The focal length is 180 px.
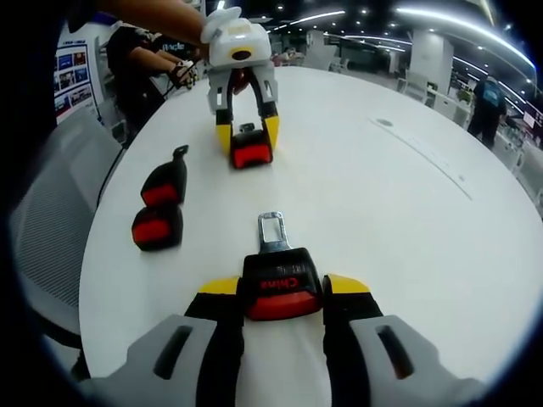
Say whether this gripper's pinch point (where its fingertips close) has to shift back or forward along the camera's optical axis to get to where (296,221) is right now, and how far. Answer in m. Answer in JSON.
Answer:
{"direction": "forward", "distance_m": 0.043}

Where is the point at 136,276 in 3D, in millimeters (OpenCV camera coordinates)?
(-139, 74, 126)

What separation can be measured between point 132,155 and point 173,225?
1.082ft

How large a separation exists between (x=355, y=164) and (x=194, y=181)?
22.1 cm

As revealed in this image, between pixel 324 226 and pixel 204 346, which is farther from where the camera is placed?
pixel 324 226

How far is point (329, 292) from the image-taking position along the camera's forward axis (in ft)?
0.28

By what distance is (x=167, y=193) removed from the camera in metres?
0.17

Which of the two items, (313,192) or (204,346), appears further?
(313,192)

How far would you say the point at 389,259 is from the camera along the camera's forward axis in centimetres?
13.1

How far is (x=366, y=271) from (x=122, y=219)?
0.962ft

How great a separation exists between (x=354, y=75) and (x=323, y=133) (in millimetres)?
5182

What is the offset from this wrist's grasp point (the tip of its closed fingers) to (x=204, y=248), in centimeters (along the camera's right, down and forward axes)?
(-7.0, -1.9, 2.6)

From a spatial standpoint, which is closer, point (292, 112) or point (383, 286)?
point (383, 286)

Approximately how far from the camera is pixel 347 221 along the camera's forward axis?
0.539 feet

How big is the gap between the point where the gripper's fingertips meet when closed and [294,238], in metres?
0.04

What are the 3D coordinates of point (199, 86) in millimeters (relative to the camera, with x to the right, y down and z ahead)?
(-491, -748, 902)

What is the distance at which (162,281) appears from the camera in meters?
0.13

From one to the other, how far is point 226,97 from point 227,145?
69 millimetres

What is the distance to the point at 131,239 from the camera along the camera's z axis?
158 millimetres

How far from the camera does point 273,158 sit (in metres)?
0.24

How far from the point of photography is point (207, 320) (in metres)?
0.06

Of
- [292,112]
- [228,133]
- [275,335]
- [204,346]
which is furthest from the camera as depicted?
[292,112]

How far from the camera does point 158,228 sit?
5.47 inches

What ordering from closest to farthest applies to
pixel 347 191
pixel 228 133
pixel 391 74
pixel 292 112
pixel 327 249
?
pixel 327 249
pixel 347 191
pixel 228 133
pixel 292 112
pixel 391 74

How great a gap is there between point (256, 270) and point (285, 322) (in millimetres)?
44

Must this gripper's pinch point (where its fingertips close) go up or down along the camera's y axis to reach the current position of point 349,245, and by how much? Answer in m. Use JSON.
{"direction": "up", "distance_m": 0.024}

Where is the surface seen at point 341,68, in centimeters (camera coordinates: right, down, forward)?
(193.8, -399.4, 398.6)
